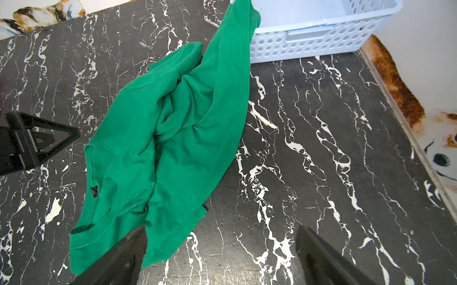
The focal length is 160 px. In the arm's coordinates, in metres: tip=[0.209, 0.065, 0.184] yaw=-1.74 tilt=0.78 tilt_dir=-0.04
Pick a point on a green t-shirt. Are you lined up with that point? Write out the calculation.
Green t-shirt: pixel (161, 149)
Going straight down, the gripper lands at: (236, 212)
Gap right in the picture ≈ -0.140 m
Gap up in the picture ≈ 0.103 m
Picture right, in the arm's axes = (cos(yaw), sin(yaw)) = (cos(-1.74), sin(-1.74)) = (-0.168, -0.986)
Picture up, in the arm's axes = (-sin(yaw), cos(yaw)) = (0.986, -0.168)
Move = gap right × picture right + gap up × picture up = -0.140 × (-0.168, -0.986) + 0.103 × (0.986, -0.168) = (0.125, 0.121) m
Target = tip + move = (0.209, 0.065) + (0.125, 0.121) = (0.334, 0.186) m
Distance to move = √(0.125² + 0.121²) = 0.174 m
Lined up (within 0.02 m)? 0.174 ≥ 0.02, so no
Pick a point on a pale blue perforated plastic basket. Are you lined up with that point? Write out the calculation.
Pale blue perforated plastic basket: pixel (305, 28)
Going straight down, the gripper lands at: (236, 212)
Gap right in the picture ≈ 0.118 m
Gap up in the picture ≈ 0.265 m
Picture right, in the arm's axes = (cos(yaw), sin(yaw)) = (cos(-1.74), sin(-1.74)) = (-0.168, -0.986)
Picture up, in the arm's axes = (-sin(yaw), cos(yaw)) = (0.986, -0.168)
Move = gap right × picture right + gap up × picture up = 0.118 × (-0.168, -0.986) + 0.265 × (0.986, -0.168) = (0.241, -0.161) m
Target = tip + move = (0.209, 0.065) + (0.241, -0.161) = (0.450, -0.096) m
Distance to move = √(0.241² + (-0.161)²) = 0.290 m
Lined up (within 0.02 m)? 0.290 ≥ 0.02, so no
